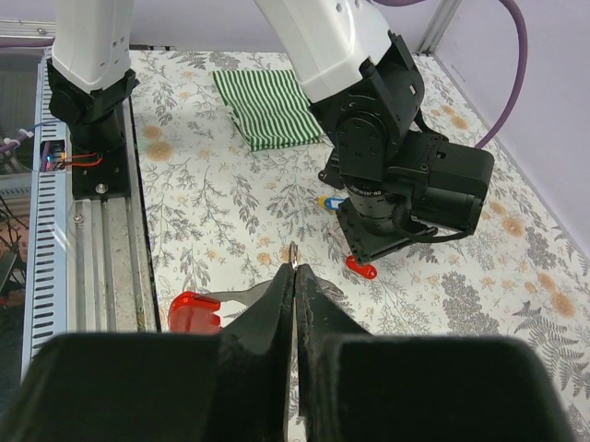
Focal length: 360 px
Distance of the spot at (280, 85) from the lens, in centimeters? 67.9 cm
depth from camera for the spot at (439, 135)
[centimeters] 28.9 cm
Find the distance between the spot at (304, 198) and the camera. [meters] 0.559 m
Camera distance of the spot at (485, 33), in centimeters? 78.2 cm
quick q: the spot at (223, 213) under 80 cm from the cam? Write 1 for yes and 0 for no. 1
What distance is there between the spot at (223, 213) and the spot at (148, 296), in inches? 5.9 in
